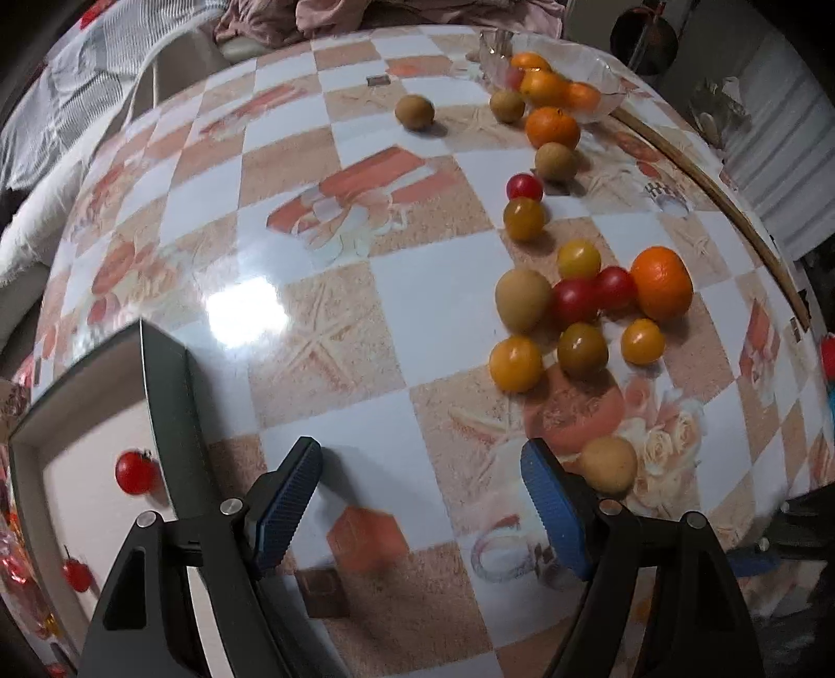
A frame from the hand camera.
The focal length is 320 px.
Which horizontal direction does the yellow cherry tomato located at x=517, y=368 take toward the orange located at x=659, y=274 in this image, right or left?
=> Right.
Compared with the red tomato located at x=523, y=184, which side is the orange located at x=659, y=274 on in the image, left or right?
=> Right.
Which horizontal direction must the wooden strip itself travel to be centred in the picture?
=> Left.
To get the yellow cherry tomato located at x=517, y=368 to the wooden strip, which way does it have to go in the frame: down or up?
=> Up.
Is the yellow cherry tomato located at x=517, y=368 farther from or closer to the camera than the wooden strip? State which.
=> Closer.
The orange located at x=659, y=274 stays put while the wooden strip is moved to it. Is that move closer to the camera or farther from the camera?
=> Closer.
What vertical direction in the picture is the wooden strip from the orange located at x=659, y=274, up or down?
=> Up.
